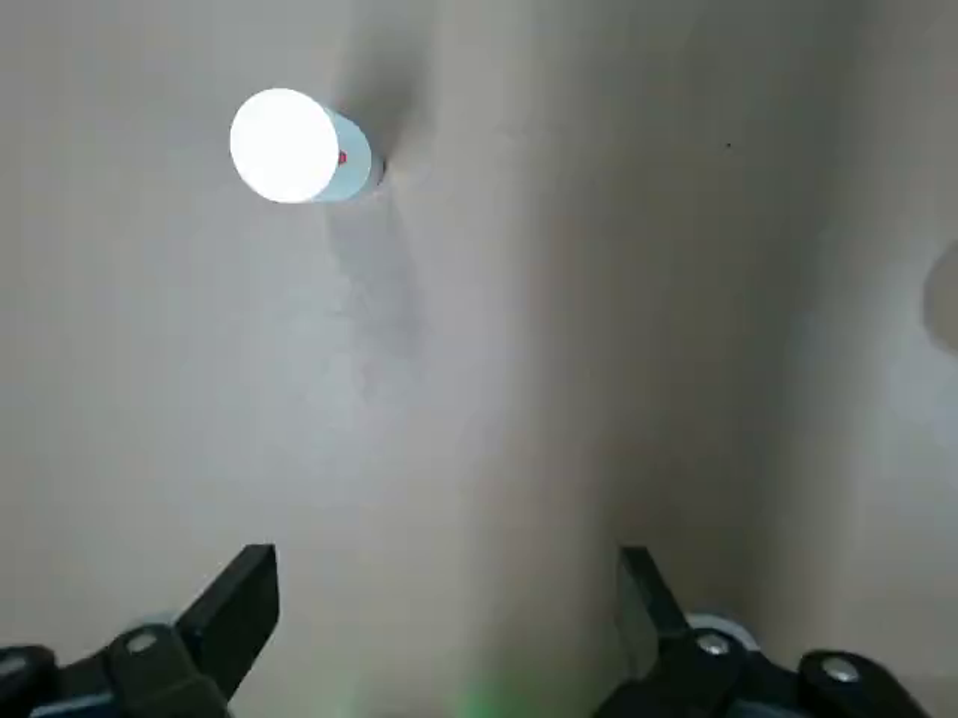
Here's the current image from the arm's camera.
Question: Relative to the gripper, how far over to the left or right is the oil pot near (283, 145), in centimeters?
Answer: Left: 10.3 cm

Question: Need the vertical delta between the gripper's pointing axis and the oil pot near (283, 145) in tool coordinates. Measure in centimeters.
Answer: Up: 15.0 cm

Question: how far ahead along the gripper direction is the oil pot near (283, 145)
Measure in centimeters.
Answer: 17.7 cm

